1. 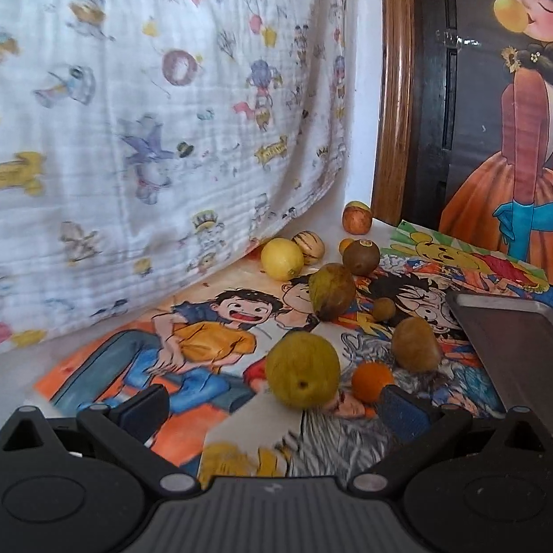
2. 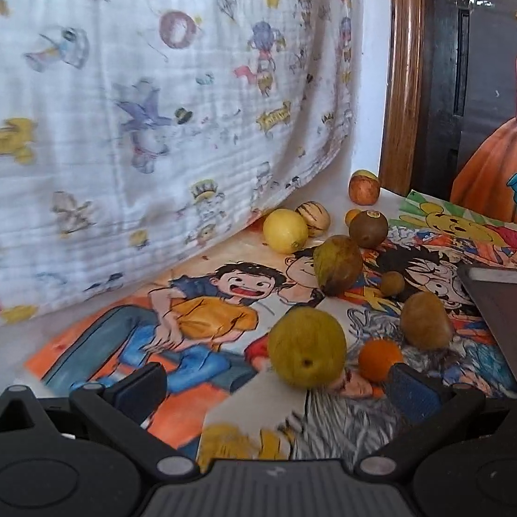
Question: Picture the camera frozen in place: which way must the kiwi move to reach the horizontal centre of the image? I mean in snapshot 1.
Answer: Left.

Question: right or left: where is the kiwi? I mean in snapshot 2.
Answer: Right.

